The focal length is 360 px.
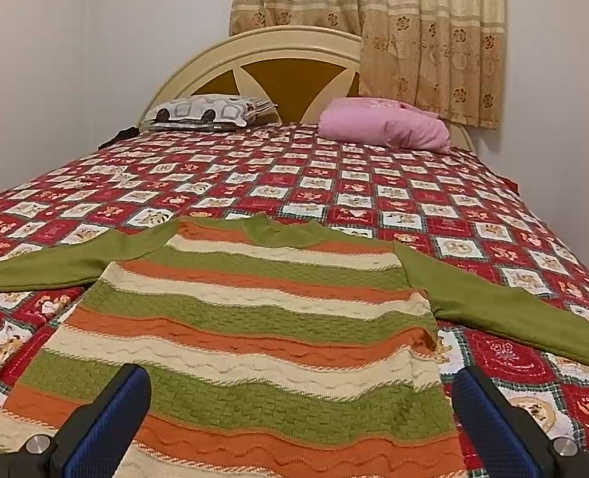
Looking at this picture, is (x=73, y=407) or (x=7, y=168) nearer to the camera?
(x=73, y=407)

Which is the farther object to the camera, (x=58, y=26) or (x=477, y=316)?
(x=58, y=26)

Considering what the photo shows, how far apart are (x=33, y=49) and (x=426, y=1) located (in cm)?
219.2

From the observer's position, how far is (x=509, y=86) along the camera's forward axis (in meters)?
1.583

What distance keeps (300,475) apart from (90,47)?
2.679 m

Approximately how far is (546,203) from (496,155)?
442mm

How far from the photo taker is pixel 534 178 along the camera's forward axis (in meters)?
1.731

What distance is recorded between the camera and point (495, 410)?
3.26 inches

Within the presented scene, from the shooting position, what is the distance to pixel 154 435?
229mm

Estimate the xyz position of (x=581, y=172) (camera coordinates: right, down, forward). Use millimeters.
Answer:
(1518, -383, 1463)

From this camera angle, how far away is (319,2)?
1.668 meters

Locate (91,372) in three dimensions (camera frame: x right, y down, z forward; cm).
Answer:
(-18.8, 11.9, 27.9)

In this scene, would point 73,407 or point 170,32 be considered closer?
point 73,407

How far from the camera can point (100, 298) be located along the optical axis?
1.274ft

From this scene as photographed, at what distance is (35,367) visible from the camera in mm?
275

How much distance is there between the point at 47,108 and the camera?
1742 millimetres

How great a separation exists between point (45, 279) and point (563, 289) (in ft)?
2.617

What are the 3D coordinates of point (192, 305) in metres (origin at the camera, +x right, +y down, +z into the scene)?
(-0.113, 0.073, 0.388)

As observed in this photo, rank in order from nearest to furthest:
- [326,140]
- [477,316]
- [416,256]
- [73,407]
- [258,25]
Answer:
[73,407] < [477,316] < [416,256] < [326,140] < [258,25]

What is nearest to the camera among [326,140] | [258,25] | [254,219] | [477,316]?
[477,316]

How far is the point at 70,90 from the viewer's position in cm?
190.6

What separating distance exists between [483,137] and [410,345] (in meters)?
1.803

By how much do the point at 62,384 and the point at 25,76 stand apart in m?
2.111
